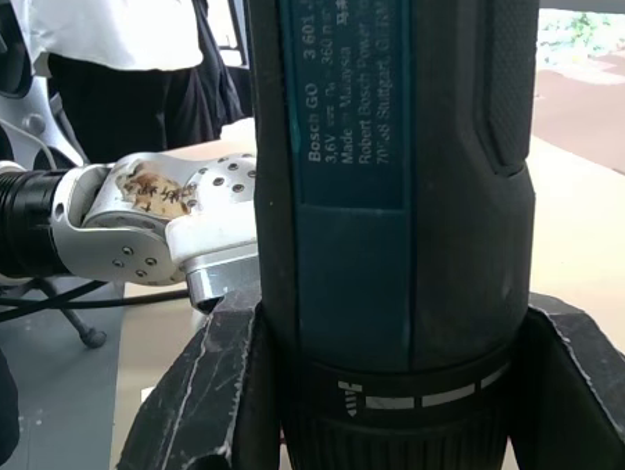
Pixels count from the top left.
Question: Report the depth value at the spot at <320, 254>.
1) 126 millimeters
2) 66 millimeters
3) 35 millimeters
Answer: 2

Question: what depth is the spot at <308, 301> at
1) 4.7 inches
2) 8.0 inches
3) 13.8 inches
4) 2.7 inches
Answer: 4

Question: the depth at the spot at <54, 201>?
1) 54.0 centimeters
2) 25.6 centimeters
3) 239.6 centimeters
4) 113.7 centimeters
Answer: 2

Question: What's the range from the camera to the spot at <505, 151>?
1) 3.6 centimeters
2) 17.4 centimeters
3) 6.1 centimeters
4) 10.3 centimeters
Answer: 3

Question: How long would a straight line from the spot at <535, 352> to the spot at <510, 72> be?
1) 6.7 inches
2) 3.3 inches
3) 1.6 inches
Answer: 3

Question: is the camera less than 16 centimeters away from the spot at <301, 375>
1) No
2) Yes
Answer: 2

